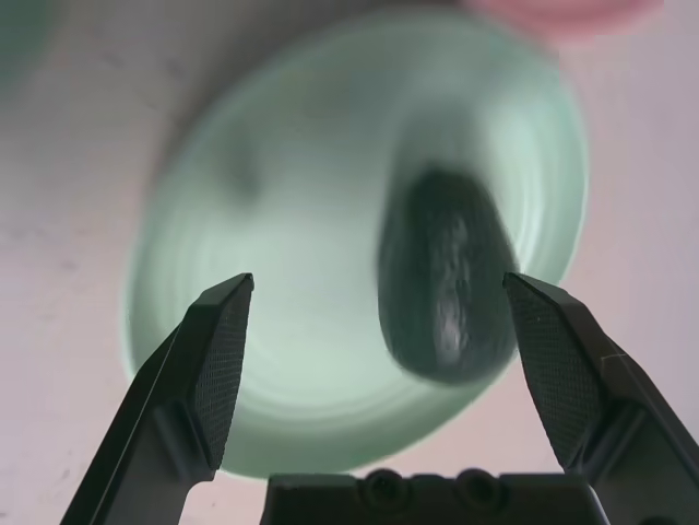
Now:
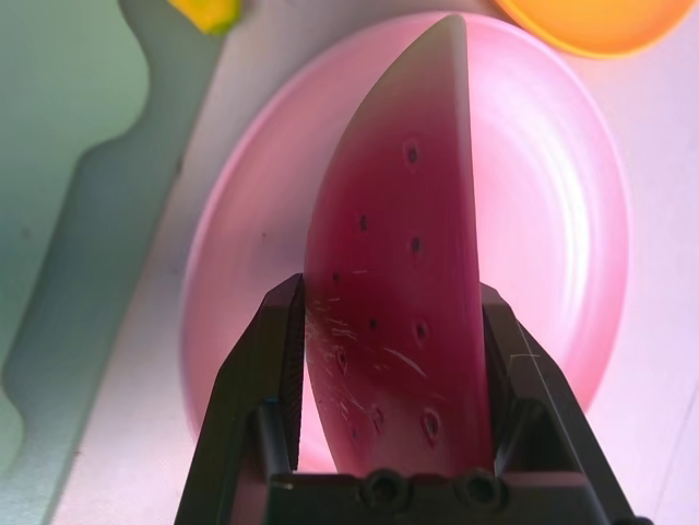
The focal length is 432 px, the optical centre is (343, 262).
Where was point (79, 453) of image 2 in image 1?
out of view
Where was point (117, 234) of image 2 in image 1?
out of view
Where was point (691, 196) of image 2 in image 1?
out of view
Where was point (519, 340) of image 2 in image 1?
on the gripper
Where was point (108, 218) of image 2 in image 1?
out of view
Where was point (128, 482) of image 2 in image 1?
out of view
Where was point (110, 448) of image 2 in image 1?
out of view
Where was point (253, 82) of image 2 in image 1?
out of view
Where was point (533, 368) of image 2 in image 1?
on the gripper
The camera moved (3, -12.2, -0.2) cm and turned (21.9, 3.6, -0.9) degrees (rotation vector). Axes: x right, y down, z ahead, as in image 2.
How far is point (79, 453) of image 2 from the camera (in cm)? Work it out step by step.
In image 1: out of view, so can't triangulate
Depth by eye ≈ 11.9 cm
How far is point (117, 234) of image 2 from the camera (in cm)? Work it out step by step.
In image 1: out of view, so can't triangulate
Depth by eye ≈ 11.5 cm
